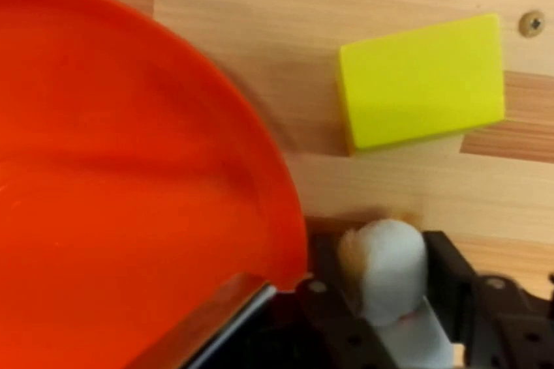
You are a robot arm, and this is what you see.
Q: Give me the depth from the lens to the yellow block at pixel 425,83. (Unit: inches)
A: 5.0 in.
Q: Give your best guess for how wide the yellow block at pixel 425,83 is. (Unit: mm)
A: 30 mm, roughly.
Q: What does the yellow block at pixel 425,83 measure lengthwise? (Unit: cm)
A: 4.3 cm, roughly.
